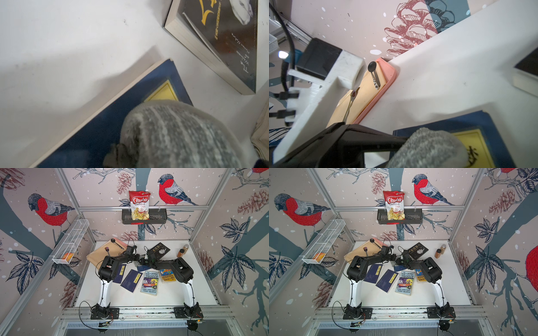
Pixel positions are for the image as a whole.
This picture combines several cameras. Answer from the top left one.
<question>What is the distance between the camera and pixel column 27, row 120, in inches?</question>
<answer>3.3 in.</answer>
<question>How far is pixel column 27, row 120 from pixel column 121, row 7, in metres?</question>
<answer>0.113 m.</answer>
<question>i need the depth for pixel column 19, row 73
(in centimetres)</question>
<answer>8.2 cm.</answer>
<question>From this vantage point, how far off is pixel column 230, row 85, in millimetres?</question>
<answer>203 mm.</answer>
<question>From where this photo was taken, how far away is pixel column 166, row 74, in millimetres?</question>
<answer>136 mm.</answer>
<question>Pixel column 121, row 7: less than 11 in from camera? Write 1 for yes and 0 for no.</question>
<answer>1</answer>
